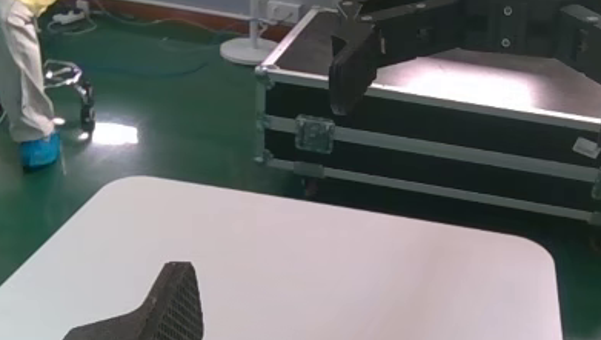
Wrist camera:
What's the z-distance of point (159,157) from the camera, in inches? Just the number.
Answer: 99.2
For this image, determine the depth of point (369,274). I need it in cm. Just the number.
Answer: 69.4
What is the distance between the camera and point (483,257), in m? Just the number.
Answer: 0.707
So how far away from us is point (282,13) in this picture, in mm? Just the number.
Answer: 3617
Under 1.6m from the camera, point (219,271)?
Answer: yes
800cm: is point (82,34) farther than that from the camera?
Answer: no
